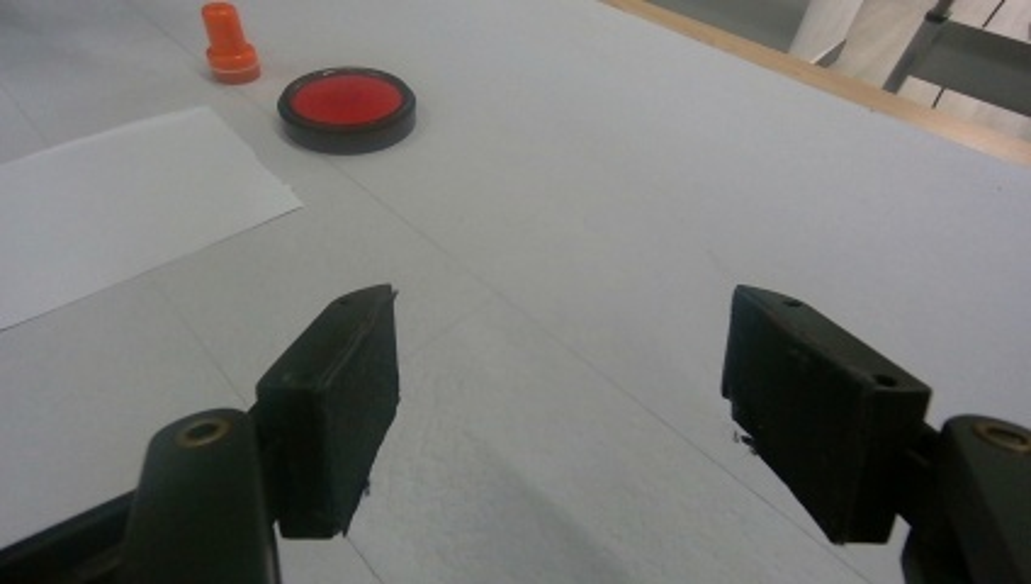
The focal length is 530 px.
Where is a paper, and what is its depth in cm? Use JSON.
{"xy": [110, 203], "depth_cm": 22.1}
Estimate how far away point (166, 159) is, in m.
0.24
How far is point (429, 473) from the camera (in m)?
0.15
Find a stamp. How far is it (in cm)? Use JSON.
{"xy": [227, 42], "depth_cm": 28.5}
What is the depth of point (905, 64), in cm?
127.7
